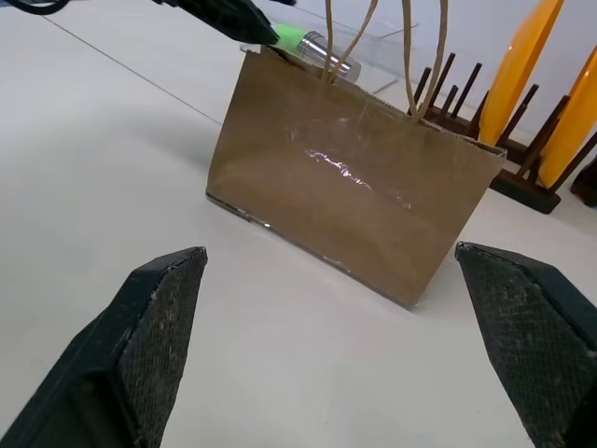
Prompt: What is the distance between the camera and the spot at (329, 424), in millimeters? A rough figure will do. Digits only.
Response: 195

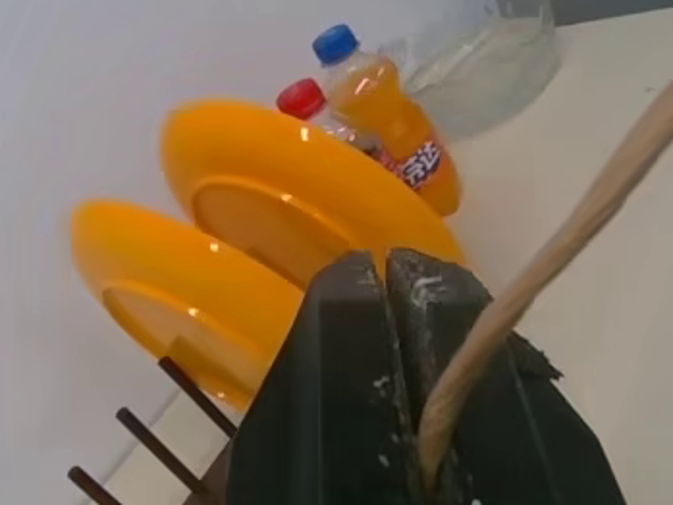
Prompt: What is the distance between the camera and the spot at (164, 297), in millimeters? A rough figure will do. Digits only.
Response: 313

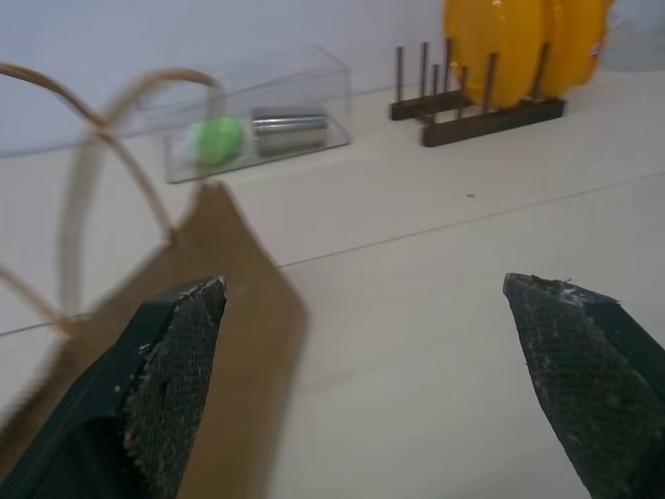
Prompt: What is the distance between the camera and the spot at (464, 143), in millimeters? A rough figure will do. Digits only.
Response: 500

